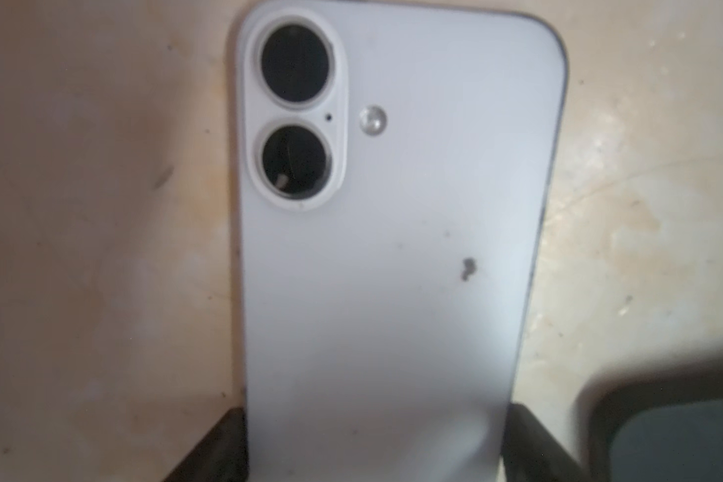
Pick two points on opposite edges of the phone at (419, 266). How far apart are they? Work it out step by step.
Physical span ≈ 7.3 cm
Edge pixels: (240, 266), (532, 266)
Apparent span = 532 - 240 = 292 px
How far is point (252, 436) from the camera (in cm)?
9.3
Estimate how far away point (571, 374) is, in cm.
9.6
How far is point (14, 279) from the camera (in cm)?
8.4
